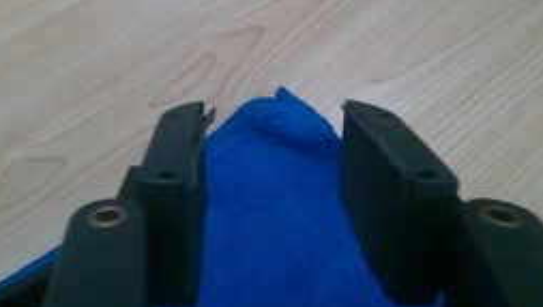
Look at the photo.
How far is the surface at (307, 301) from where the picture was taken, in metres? 0.153 m from the camera.
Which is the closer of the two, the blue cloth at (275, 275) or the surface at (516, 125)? Looks like the blue cloth at (275, 275).
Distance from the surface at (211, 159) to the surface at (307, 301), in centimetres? It comes to 5.5 cm.
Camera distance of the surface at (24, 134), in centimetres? Looks like 17.0 cm.
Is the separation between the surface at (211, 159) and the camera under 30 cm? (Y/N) Y
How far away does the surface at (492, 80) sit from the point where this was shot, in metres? About 0.206 m.
